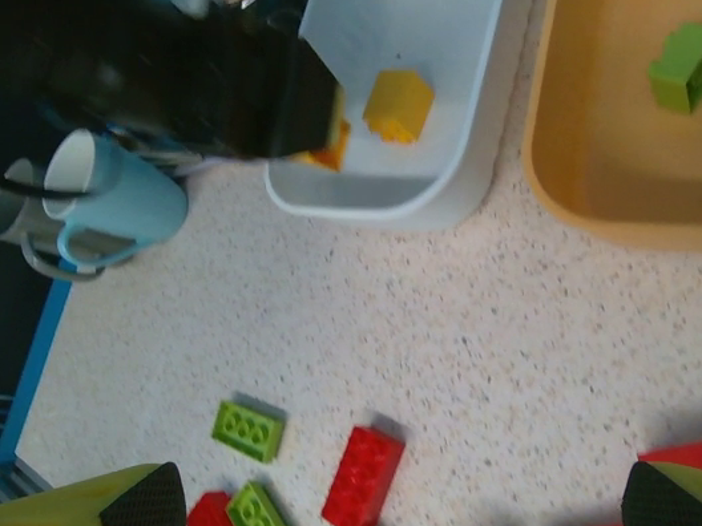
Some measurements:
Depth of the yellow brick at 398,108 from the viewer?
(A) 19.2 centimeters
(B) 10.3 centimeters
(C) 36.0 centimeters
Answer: C
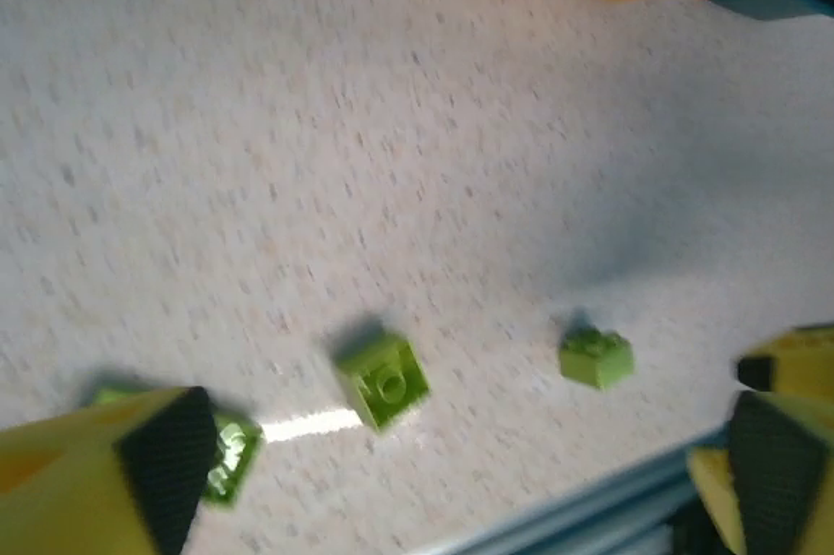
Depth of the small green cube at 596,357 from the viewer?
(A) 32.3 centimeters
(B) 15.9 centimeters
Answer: A
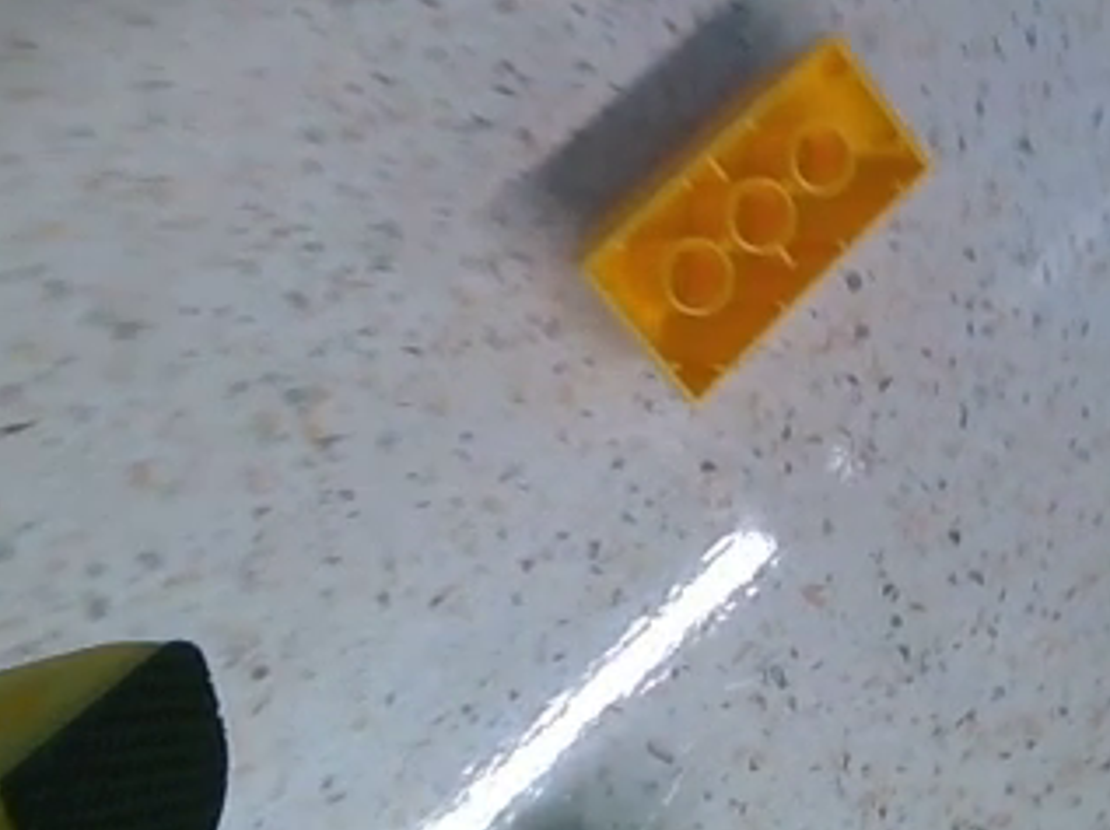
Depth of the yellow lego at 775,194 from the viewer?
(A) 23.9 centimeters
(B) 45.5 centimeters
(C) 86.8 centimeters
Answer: A
